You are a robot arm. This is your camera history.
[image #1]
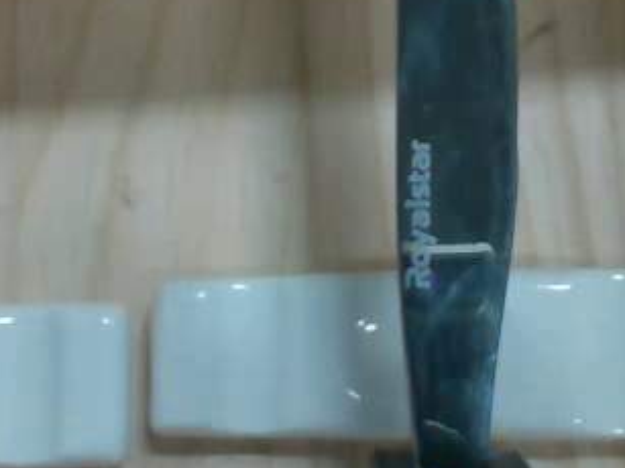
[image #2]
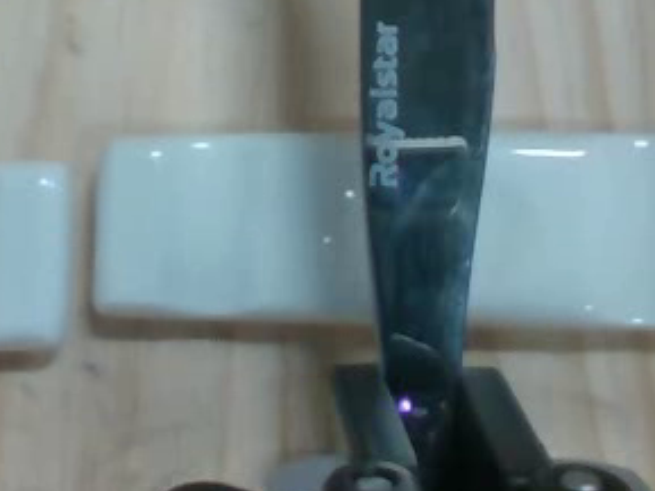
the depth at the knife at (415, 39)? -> 18.1 cm
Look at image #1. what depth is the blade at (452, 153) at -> 18.1 cm
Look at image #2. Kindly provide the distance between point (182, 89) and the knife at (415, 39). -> 8.0 cm
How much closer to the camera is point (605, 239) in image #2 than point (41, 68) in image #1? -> 3.6 cm
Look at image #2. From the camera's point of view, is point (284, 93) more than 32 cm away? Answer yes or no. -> no
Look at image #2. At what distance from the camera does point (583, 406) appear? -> 24.4 cm
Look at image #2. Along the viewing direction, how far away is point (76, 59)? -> 25.2 cm
